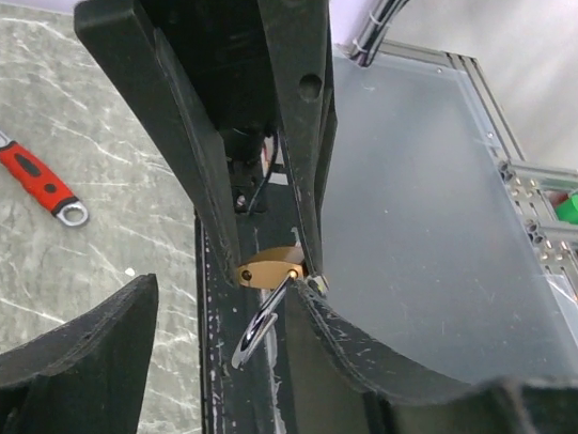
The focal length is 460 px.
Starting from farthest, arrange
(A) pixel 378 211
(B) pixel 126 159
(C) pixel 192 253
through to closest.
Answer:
1. (A) pixel 378 211
2. (B) pixel 126 159
3. (C) pixel 192 253

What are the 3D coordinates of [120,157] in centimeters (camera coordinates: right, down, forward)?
(-21.1, -7.4, 56.0)

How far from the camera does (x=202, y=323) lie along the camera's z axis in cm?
48.0

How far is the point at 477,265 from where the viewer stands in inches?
26.37

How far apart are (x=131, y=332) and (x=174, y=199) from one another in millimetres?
459

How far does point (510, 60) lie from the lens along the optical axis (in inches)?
44.54

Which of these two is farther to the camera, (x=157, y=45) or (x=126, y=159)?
(x=126, y=159)

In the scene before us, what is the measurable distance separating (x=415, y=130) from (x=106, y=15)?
2.334ft

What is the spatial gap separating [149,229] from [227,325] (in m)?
0.14

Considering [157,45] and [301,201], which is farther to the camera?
[301,201]

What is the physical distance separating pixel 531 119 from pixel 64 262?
1.33 meters

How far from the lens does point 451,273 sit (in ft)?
2.11

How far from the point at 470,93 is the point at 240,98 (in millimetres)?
824

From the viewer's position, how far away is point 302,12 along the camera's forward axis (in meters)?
0.15

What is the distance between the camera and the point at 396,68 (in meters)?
0.88

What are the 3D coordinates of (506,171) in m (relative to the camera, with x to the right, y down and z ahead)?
(0.358, -0.074, 0.807)

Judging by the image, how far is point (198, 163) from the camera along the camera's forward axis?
17.6cm

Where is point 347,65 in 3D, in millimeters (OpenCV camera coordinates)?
(100, -265, 834)

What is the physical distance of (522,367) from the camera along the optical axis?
1.964 feet

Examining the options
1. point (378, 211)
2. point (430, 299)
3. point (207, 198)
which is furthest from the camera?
point (378, 211)

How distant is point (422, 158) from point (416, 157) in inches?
0.45

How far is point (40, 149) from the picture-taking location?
0.53 metres

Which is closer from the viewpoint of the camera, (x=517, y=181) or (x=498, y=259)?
(x=498, y=259)
